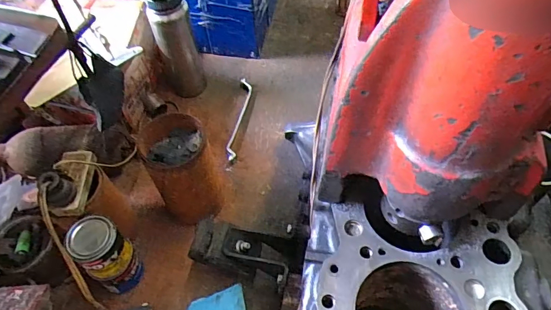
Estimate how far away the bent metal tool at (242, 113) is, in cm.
87.1
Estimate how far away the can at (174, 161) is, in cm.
68.5
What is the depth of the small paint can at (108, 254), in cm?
63.5
